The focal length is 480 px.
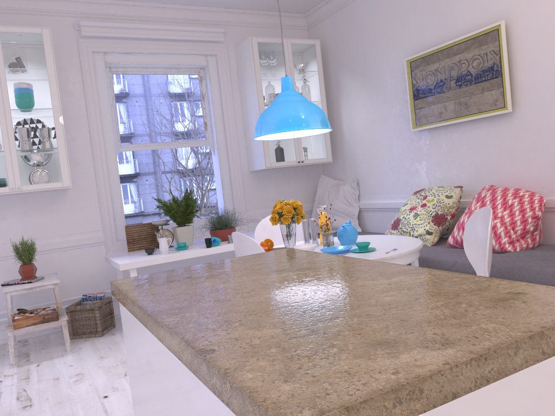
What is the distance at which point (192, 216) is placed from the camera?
13.7 ft

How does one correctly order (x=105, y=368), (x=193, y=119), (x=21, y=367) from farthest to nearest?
(x=193, y=119)
(x=21, y=367)
(x=105, y=368)

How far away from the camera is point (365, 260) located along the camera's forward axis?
1390 millimetres

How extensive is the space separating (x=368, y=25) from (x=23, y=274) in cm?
374

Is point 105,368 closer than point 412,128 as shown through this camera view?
Yes

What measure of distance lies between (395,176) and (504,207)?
144cm

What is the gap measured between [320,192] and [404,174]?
1.16 metres

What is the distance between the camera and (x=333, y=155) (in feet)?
17.7

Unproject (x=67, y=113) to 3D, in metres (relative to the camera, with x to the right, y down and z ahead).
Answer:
(-1.89, -0.85, 4.33)

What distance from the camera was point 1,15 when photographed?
4086 millimetres

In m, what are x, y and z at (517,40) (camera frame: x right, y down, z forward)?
(1.65, -1.15, 3.30)

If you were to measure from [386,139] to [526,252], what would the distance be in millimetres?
1952

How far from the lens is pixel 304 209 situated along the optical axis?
5.46 m

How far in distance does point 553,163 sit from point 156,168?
6206mm

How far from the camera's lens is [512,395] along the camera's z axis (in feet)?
2.18

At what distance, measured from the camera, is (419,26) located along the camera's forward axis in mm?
4052

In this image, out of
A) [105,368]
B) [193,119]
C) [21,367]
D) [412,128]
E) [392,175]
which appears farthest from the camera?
[193,119]

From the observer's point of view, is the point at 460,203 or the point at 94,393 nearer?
the point at 94,393

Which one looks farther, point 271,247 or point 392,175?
point 392,175

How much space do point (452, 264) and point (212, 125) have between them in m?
2.97

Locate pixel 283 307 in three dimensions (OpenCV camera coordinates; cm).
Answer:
(1, 20, 98)

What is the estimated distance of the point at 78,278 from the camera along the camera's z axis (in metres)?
4.37

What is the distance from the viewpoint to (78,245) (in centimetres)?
435
